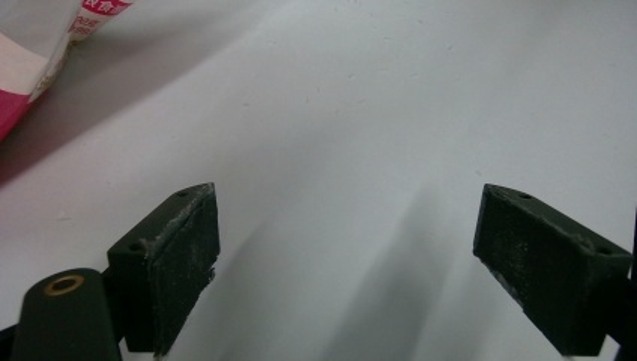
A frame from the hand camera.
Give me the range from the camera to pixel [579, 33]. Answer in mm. About 215mm.
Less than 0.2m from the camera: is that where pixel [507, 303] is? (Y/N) Y.
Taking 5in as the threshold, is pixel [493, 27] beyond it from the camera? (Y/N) Y.
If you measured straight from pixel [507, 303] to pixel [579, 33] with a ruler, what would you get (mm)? Somewhere around 199mm.
